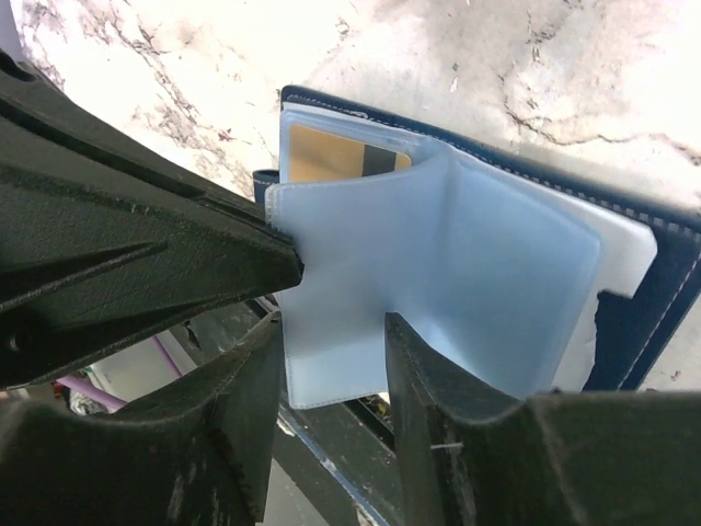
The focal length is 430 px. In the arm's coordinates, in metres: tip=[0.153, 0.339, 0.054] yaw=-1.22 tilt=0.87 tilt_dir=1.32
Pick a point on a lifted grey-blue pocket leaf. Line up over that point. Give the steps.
Lifted grey-blue pocket leaf: at (437, 263)
Spot straight below the gripper: (337, 322)
Offset right in the image ≈ 0.021 m
Offset up in the image ≈ 0.020 m
Image right, in the arm's axes = (cos(yaw), sin(yaw)) = (cos(-1.22), sin(-1.22)) = (0.344, -0.939)
Image up, in the arm's axes = (-sin(yaw), cos(yaw)) = (0.939, 0.344)
Move = offset right × image right + offset up × image up = 0.021 × (0.344, -0.939) + 0.020 × (0.939, 0.344) = (0.026, -0.013) m
Target = tip + move = (0.153, 0.339) + (0.026, -0.013) = (0.179, 0.326) m
Length of the move = √(0.026² + (-0.013)²) = 0.029 m
Lined up already (within 0.02 m)? 0.029 ≥ 0.02, so no
